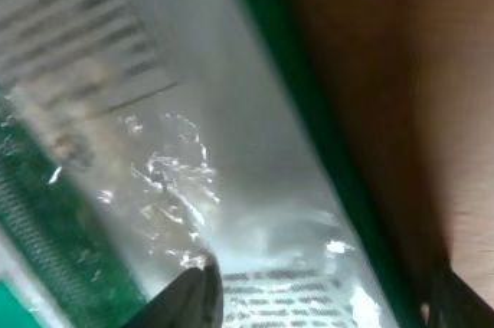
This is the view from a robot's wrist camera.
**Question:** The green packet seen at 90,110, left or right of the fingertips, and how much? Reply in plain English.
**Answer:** About 4.4 centimetres to the left.

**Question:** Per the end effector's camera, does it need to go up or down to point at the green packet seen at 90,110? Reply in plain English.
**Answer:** Go up.

